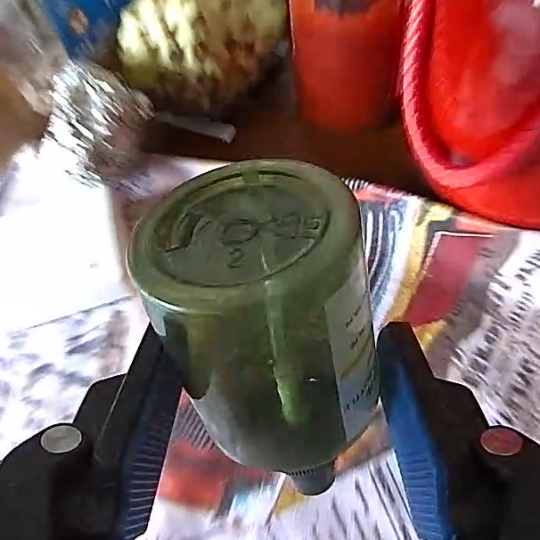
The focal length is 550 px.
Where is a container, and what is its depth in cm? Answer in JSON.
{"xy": [247, 265], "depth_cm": 9.2}
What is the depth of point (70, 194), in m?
0.258
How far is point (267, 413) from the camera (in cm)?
9.8
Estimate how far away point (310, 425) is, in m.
0.101
